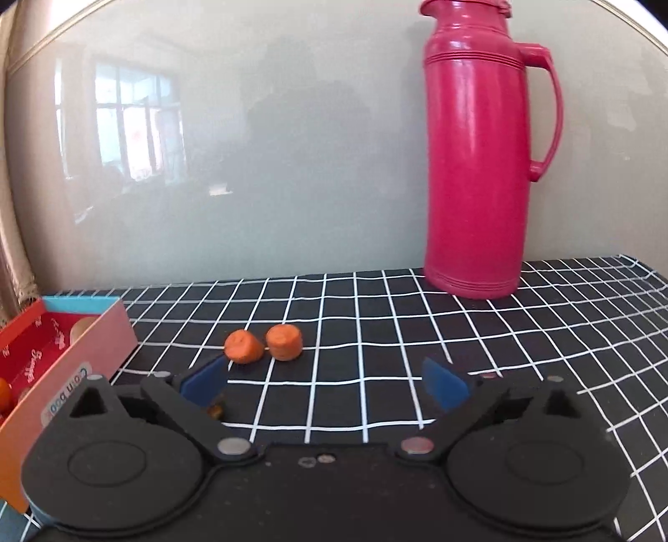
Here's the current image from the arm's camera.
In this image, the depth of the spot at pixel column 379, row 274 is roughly 0.419 metres.
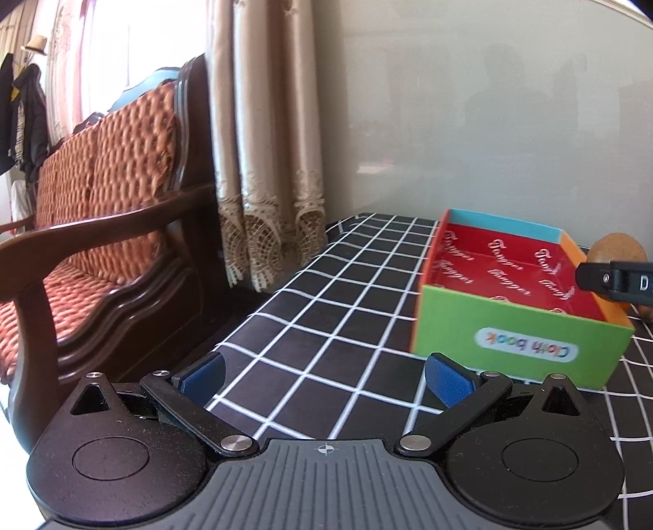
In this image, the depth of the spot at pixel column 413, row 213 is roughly 0.591 metres.
